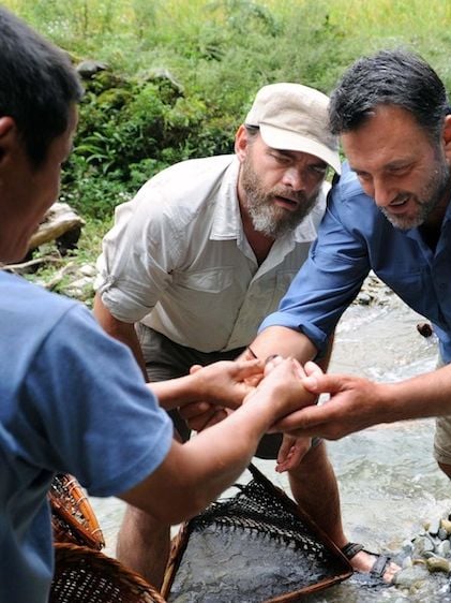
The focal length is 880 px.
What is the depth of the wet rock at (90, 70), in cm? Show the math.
Edges: (75, 69), (108, 69)
True span ≈ 36.4 cm
Span in pixels = 108 − 75 = 33 px
Distance from the camera = focal length × true span ÷ span in pixels = 880 × 36.4 ÷ 33 = 970.7 cm
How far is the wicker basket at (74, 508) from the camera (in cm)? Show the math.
Edges: (69, 475), (78, 546)
True span ≈ 23.5 cm
Span in pixels = √((78 − 69)² + (546 − 475)²) = 72 px
Distance from the camera = focal length × true span ÷ span in pixels = 880 × 23.5 ÷ 72 = 287.2 cm
